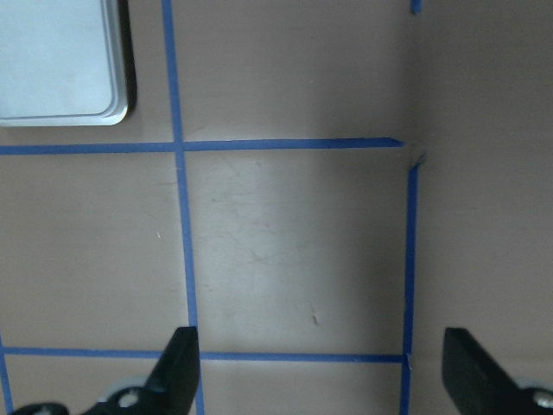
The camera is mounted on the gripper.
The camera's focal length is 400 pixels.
Query: What's the depth to the spot at (384, 331), in mm? Just the number.
Result: 452
Query: What's the depth to the spot at (118, 299), in mm? Just the number.
Result: 459
Query: What's the depth to the spot at (483, 123), in mm? Just the number.
Result: 399
Query: What's the depth to the spot at (17, 266), in mm? Just the number.
Result: 455
